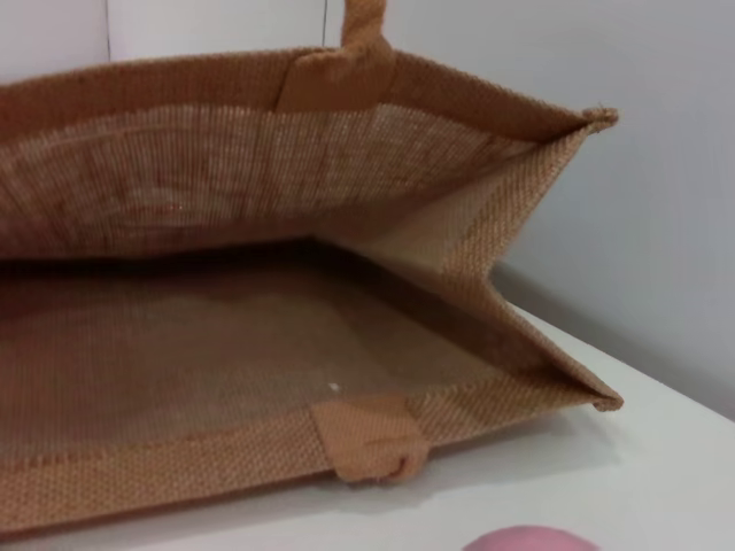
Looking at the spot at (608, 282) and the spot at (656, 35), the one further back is the spot at (608, 282).
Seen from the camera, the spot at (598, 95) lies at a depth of 37.9 centimetres.
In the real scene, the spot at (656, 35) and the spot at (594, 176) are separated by 7.9 centimetres, point to point.
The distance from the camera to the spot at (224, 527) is 21.0 centimetres.
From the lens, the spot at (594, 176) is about 39.2 centimetres away.
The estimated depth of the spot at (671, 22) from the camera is 34.1 centimetres.
